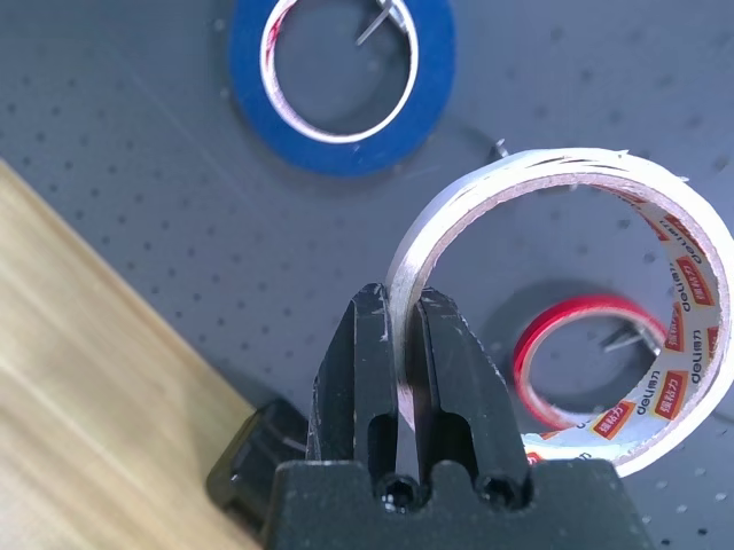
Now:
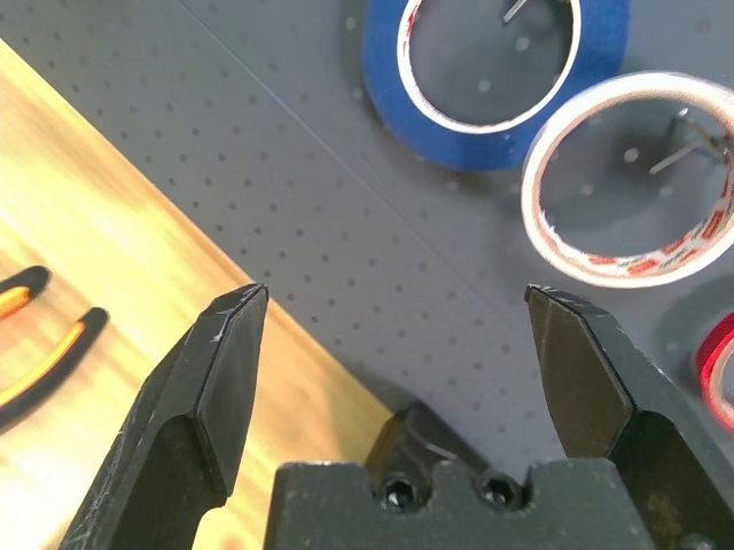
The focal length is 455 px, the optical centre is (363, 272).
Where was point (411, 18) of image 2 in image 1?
[274, 29]
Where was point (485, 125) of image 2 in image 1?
[339, 135]
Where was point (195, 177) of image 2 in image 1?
[54, 159]
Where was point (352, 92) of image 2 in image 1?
[219, 90]
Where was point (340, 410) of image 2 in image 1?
[198, 406]
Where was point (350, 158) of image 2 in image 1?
[217, 155]
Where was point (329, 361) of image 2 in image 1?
[192, 356]
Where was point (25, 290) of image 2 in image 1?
out of view
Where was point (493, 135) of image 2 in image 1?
[345, 145]
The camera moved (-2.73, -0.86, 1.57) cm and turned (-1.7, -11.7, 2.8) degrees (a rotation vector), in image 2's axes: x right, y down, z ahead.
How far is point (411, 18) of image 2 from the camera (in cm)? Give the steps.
Match in image 1: (274, 29)
Lens distortion: small
With the camera's turn undone = (274, 29) rotated by (1.7, 11.7, -2.8) degrees = (355, 19)
Disparity in x = 355 - 411 = -56 px
Pixels from centre = 355 - 363 = -8 px
Depth = (focal length · move right - pixels from centre · move ahead) / disparity = (455 · (-2.73) - (-8) · 1.57) / (-56) = (-1242.15 - (-12.56)) / (-56) = -1229.59 / (-56) = 22.0 cm
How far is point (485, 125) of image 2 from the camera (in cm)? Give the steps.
Match in image 1: (339, 135)
Lens distortion: small
With the camera's turn undone = (339, 135) rotated by (1.7, 11.7, -2.8) degrees = (425, 118)
Disparity in x = 425 - 485 = -60 px
Pixels from centre = 425 - 363 = 62 px
Depth = (focal length · move right - pixels from centre · move ahead) / disparity = (455 · (-2.73) - 62 · 1.57) / (-60) = (-1242.15 - 97.34) / (-60) = -1339.49 / (-60) = 22.3 cm
